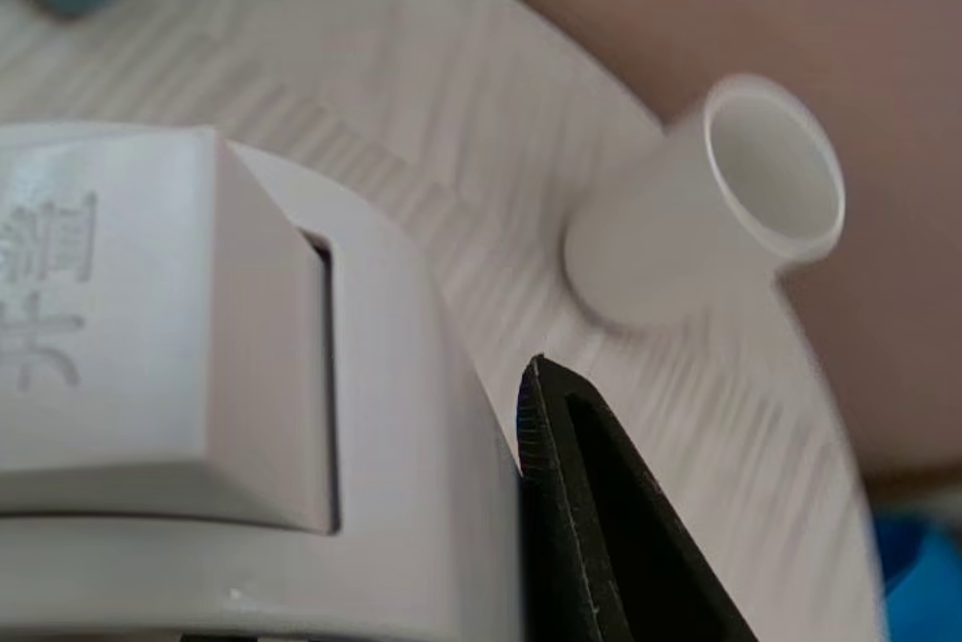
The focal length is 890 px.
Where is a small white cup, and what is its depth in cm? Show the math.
Pixel: (717, 216)
Opposite edges: (650, 153), (762, 283)
Span in pixels = sqrt((762 - 650)^2 + (283 - 153)^2) = 172 px
True span: about 7.2 cm
Depth = focal length * true span / span in pixels = 890 * 7.2 / 172 = 37.3 cm
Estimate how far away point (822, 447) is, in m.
0.461
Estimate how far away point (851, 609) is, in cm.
43.6
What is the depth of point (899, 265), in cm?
55.1
